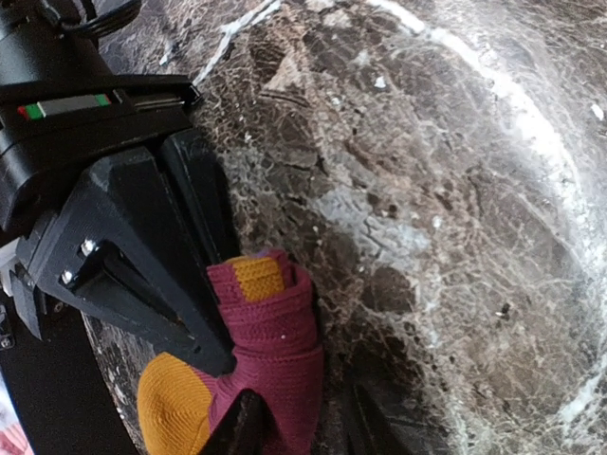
How much distance separates the camera from the spot at x=110, y=404?
Options: 36.0 centimetres | 19.0 centimetres
19.0 centimetres
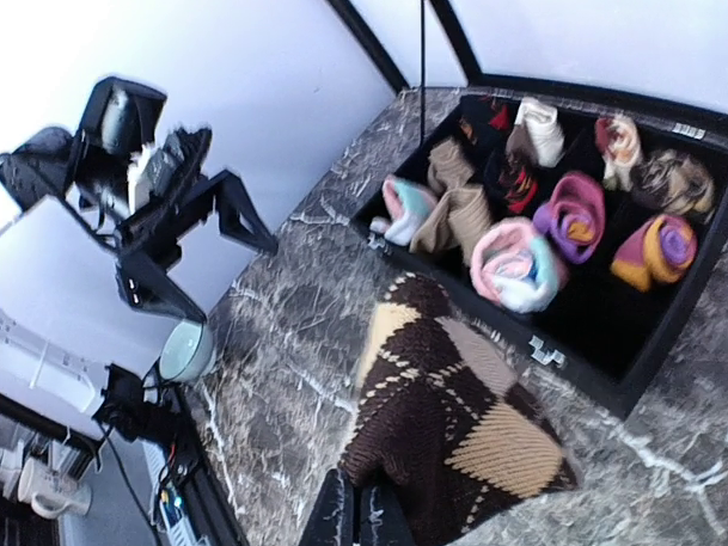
How much distance separates the camera from the spot at x=197, y=376?
Options: 26.6 centimetres | 58.4 centimetres | 128.3 centimetres
58.4 centimetres
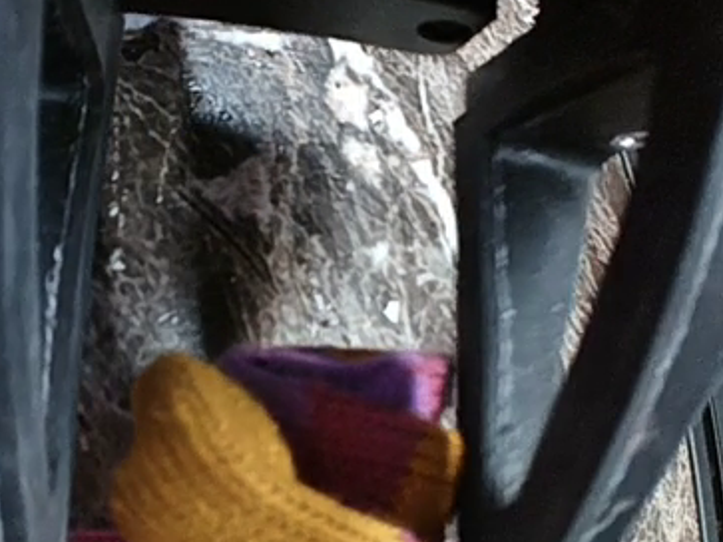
How much distance separates the camera from the spot at x=156, y=158?
Options: 11.2 centimetres | 16.9 centimetres | 7.4 centimetres | 4.9 centimetres
11.2 centimetres
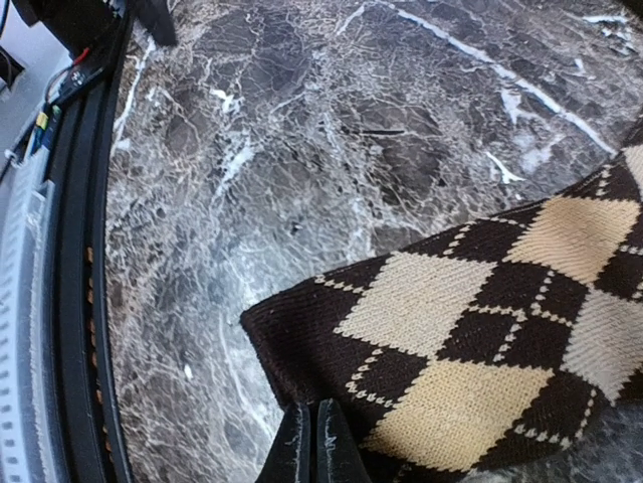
How much distance separates the camera from the spot at x=327, y=194?
Options: 12.9 centimetres | 8.4 centimetres
12.9 centimetres
